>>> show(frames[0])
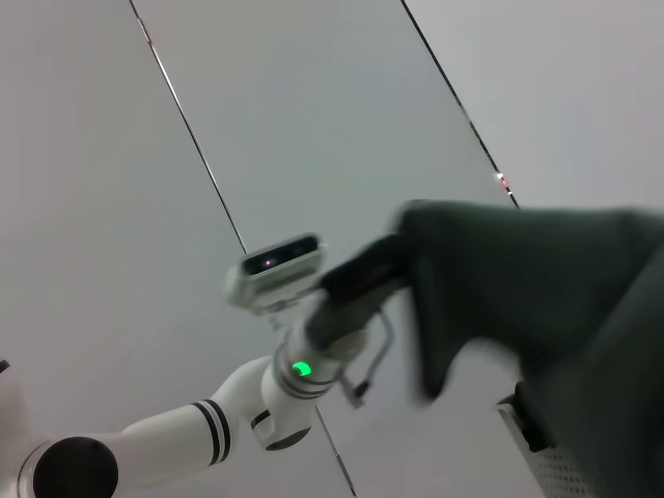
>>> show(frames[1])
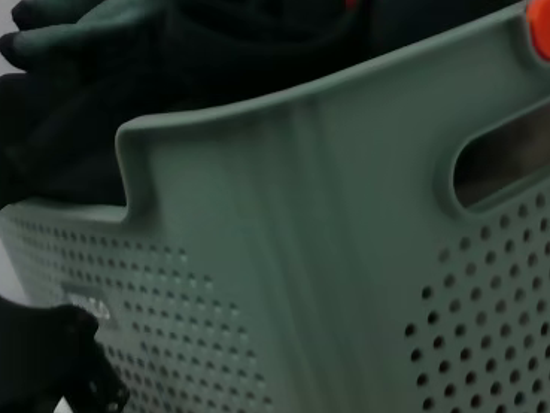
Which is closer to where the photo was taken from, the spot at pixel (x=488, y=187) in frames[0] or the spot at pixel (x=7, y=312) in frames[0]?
The spot at pixel (x=7, y=312) in frames[0].
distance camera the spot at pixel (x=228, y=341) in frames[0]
79.5 cm.
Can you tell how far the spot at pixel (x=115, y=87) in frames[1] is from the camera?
45.4 cm.
